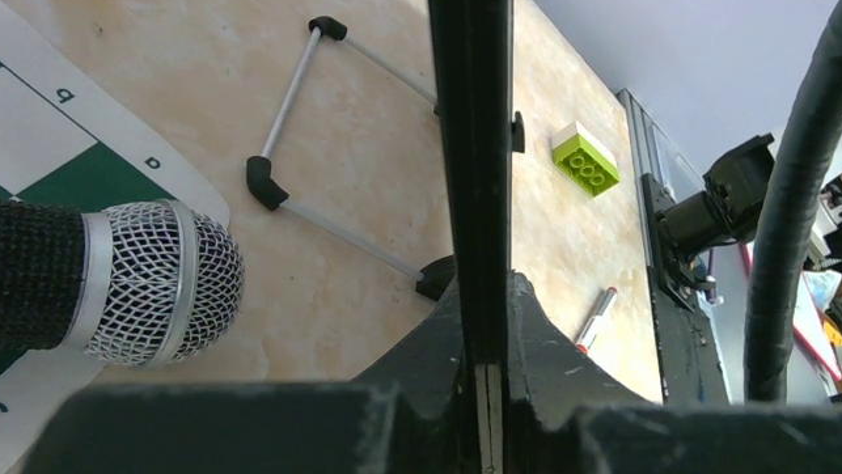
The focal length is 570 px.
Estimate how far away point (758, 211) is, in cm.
56.8
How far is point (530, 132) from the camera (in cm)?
52.7
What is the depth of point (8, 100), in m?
0.192
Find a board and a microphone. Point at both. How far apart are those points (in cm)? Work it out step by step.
Board: pixel (34, 140), depth ≈ 19.1 cm
Microphone: pixel (115, 282), depth ≈ 14.8 cm
Difference in the image plane ≈ 7.1 cm
Depth difference = 19.1 - 14.8 = 4.3 cm
Distance = sqrt(difference in the image plane^2 + depth difference^2) = sqrt(7.1^2 + 4.3^2) = 8.3 cm
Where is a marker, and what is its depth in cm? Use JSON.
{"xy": [605, 299], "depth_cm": 45.4}
